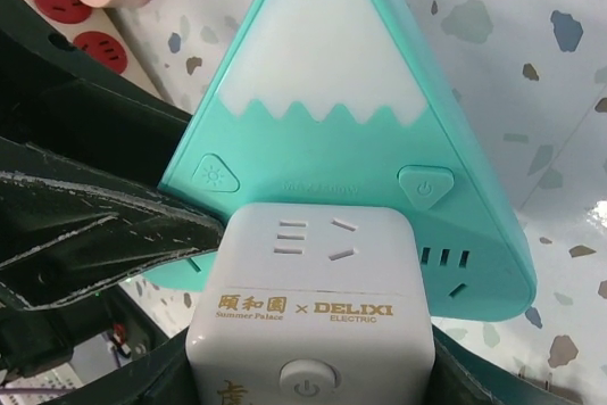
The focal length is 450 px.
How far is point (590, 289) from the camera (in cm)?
19.7
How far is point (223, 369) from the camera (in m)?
0.100
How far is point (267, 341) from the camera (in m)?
0.096
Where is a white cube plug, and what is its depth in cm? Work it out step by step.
Location: (309, 273)
Opposite edges: (189, 331), (433, 341)
Size in the image = sqrt((433 - 189)^2 + (341 - 331)^2) = 244 px
Physical size ≈ 5.4 cm
Depth = focal length * physical size / size in the image = 450 * 5.4 / 244 = 10.0 cm
